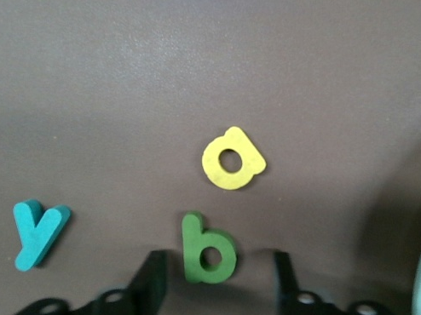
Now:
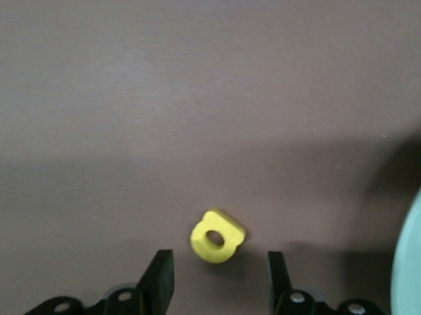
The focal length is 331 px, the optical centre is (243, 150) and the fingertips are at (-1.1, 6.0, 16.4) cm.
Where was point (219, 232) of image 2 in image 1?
[238, 153]
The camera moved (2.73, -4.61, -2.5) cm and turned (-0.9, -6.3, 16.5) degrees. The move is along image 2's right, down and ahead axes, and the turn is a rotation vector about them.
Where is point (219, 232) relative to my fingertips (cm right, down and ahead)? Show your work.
Same point in image 1: (238, 153)
Lens distortion: small
Corrected for the turn = (238, 153) rotated by (0.9, 6.3, -16.5) degrees = (274, 144)
Shift in y = 144 - 232 = -88 px
Pixels from centre = 144 - 150 = -6 px
Depth = (focal length · move down - pixels from centre · move ahead) / shift = (331 · (-4.61) - (-6) · (-2.5)) / (-88) = (-1525.91 - 15) / (-88) = -1540.91 / (-88) = 17.5 cm
Right of the camera = (x - centre x) · depth / focal length = (219 - 243) · 17.5 / 331 = -1.3 cm
Down from the camera = (y - centre y) · depth / focal length = (232 - 150) · 17.5 / 331 = 4.3 cm
Offset = (right, down, depth) - fingertips = (-1.3, 4.3, 17.5) - (-1.1, 6.0, 16.4) = (-0.2, -1.7, 1.1) cm
Between the fingers? maybe
